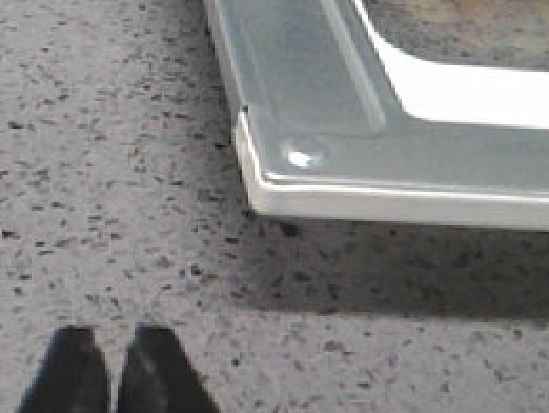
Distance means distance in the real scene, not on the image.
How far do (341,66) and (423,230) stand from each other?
0.042m

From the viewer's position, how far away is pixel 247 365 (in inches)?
7.17

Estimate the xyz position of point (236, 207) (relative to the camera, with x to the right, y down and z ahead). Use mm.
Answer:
(-8, 0, 211)

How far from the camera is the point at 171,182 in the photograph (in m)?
0.213

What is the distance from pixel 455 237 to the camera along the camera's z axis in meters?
0.217

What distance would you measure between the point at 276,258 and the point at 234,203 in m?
0.016

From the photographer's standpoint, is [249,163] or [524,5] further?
[524,5]

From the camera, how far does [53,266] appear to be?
0.190 m

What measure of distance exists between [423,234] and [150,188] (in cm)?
5.5

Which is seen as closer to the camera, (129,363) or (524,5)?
(129,363)

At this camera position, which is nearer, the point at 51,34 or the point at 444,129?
the point at 444,129

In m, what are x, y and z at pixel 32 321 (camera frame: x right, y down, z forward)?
(-0.042, 0.020, 0.179)

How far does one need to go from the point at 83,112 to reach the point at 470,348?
0.093 metres

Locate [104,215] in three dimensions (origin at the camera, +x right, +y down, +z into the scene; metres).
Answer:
(-0.033, 0.002, 0.202)

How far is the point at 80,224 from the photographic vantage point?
19.9cm

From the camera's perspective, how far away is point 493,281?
0.686 feet

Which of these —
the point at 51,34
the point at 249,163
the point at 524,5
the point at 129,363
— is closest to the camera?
the point at 129,363

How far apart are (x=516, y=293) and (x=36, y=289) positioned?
0.090 m

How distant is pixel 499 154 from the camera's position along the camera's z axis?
0.179m

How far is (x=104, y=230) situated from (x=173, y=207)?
16 millimetres

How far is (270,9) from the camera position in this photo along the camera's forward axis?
0.202m

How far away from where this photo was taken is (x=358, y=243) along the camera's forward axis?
210 mm

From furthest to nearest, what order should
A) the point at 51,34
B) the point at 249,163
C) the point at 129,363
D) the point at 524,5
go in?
1. the point at 524,5
2. the point at 51,34
3. the point at 249,163
4. the point at 129,363
